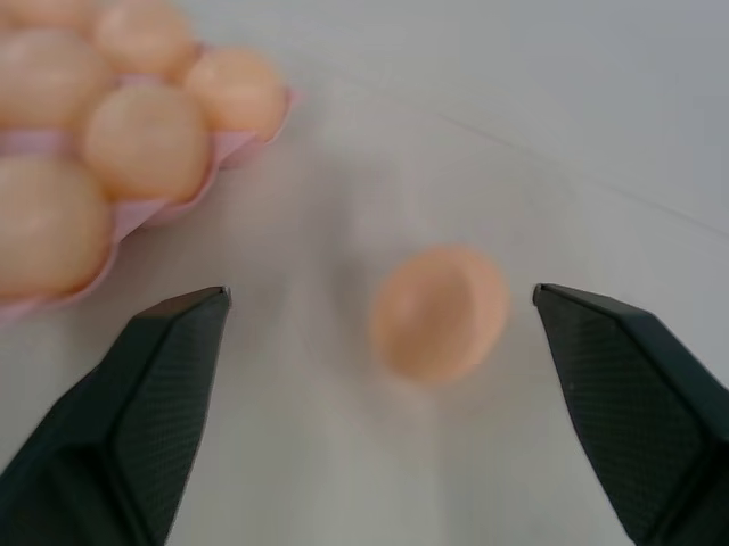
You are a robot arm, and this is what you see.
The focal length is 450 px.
the spot at pixel [546, 299] depth value (metres):
0.101
the egg at [440, 313] to the spot at pixel [546, 299] straight line (metres):
0.041
the egg at [440, 313] z distance from camera (metres):
0.138
distance from camera to the spot at pixel [621, 489] (metres):
0.071
